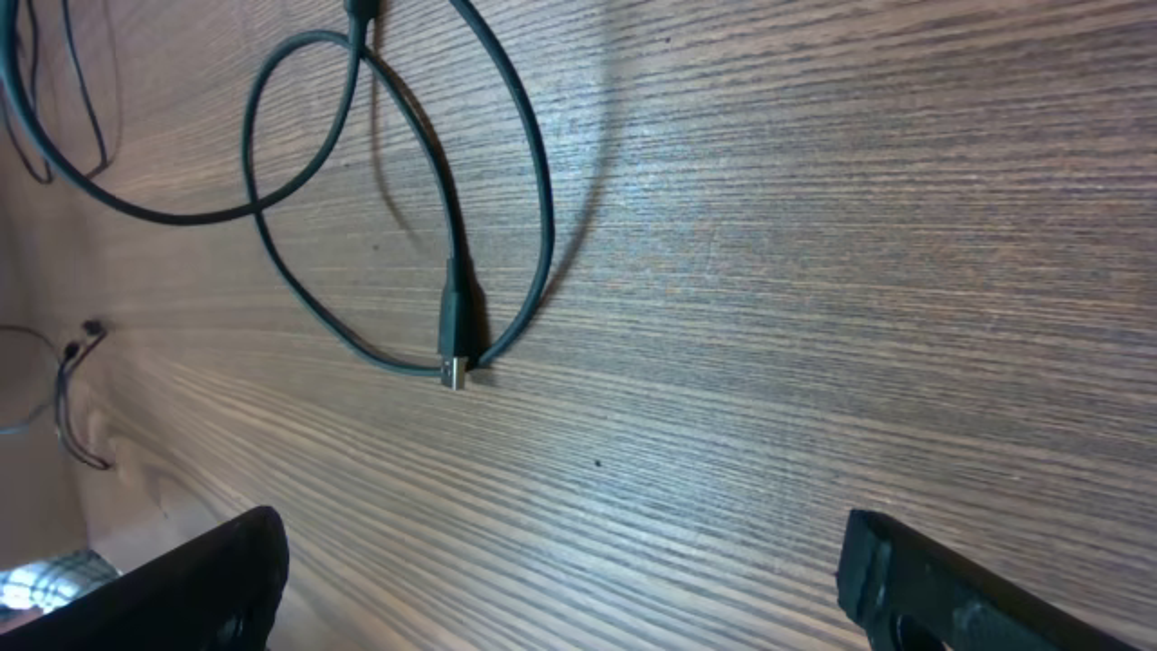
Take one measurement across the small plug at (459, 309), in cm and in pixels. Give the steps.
Physical size ≈ 4.9 cm
Endpoints: (459, 261), (459, 389)
Apparent size = 389 − 261 = 128 px
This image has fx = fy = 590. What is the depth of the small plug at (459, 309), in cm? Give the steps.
Depth = focal length × physical size ÷ apparent size = 590 × 4.9 ÷ 128 = 22.6 cm
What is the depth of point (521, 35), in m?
0.185
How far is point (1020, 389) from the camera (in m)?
0.125
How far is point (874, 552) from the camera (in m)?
0.088
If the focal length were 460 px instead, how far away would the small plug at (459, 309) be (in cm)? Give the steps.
Depth = focal length × physical size ÷ apparent size = 460 × 4.9 ÷ 128 = 17.6 cm
